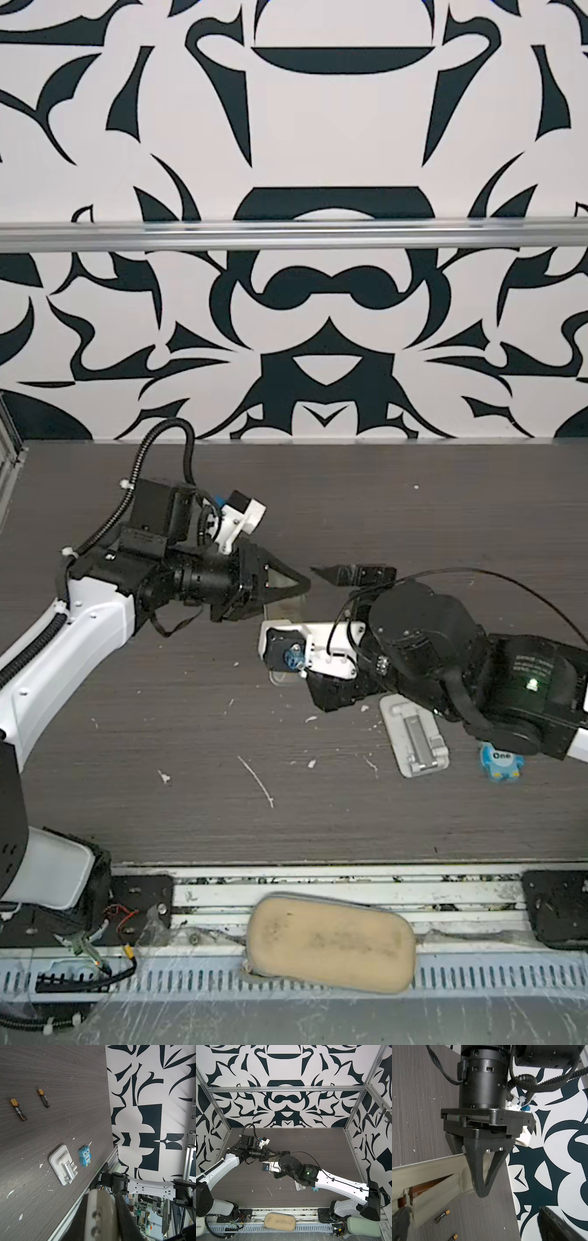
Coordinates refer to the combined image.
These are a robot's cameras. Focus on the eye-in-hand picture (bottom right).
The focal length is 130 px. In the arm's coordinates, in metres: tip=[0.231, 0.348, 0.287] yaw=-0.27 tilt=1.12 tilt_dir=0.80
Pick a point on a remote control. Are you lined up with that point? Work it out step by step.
Remote control: pixel (419, 1171)
Where the gripper would land if it went straight down: (434, 1211)
Offset right in the image ≈ -0.024 m
Offset up in the image ≈ 0.031 m
Image right, in the arm's axes = (cos(yaw), sin(yaw)) = (cos(-0.27), sin(-0.27)) = (0.964, -0.267)
Image up, in the arm's axes = (-sin(yaw), cos(yaw)) = (0.267, 0.964)
Move = offset right * image right + offset up * image up = -0.024 * (0.964, -0.267) + 0.031 * (0.267, 0.964) = (-0.015, 0.036) m
Goal = tip + move = (0.231, 0.348) + (-0.015, 0.036) = (0.216, 0.384) m
Length of the move = sqrt((-0.015)^2 + 0.036^2) = 0.039 m
Lined up (within 0.02 m)? 0.039 >= 0.02, so no
